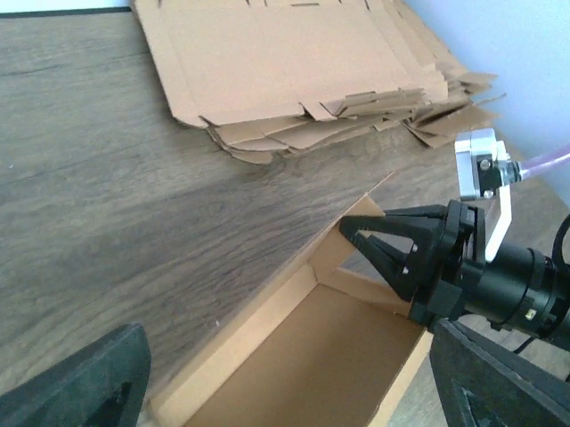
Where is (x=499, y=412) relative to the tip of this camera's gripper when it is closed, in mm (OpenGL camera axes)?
(44, -7, 23)

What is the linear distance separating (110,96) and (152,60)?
0.276ft

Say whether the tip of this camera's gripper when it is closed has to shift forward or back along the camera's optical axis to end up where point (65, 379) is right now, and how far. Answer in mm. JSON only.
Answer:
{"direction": "back", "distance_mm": 30}

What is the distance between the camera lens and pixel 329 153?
472 millimetres

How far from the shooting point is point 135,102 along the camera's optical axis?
0.413 m

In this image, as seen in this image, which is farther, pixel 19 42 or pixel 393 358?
pixel 19 42

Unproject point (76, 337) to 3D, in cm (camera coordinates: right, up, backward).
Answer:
(-17.3, -9.9, -28.1)

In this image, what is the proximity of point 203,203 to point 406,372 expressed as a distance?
252 millimetres

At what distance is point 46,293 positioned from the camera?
0.290 m

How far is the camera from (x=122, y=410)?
0.085 metres

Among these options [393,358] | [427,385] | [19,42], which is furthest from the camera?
[19,42]

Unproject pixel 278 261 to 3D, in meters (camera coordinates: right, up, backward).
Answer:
(-0.011, -0.047, -0.372)

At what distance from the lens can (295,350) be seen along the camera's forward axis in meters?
0.292

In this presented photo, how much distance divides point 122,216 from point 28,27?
283 millimetres

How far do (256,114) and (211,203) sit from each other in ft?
0.404

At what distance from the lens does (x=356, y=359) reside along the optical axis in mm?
260

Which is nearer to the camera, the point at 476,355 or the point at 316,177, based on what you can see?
the point at 476,355

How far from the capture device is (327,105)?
45.7 centimetres

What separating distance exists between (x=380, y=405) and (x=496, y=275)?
4.49 inches

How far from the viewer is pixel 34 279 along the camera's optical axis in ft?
0.957

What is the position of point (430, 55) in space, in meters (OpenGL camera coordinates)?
(0.246, 0.279, -0.598)

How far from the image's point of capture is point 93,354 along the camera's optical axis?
7.5cm

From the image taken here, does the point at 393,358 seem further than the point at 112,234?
No

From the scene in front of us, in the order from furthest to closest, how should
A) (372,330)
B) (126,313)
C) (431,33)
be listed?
(431,33) → (126,313) → (372,330)

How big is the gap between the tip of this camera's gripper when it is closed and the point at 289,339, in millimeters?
222

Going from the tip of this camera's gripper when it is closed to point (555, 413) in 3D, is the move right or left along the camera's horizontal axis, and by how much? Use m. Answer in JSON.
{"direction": "right", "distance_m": 0.042}

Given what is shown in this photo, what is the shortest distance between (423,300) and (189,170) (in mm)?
276
